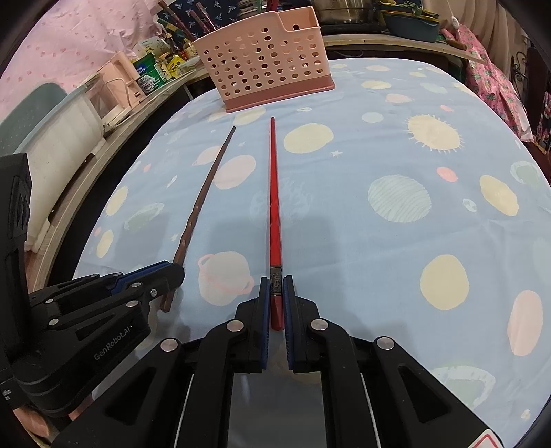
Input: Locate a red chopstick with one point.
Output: column 274, row 206
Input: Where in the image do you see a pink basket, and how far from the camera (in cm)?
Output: column 265, row 60, 23.3cm
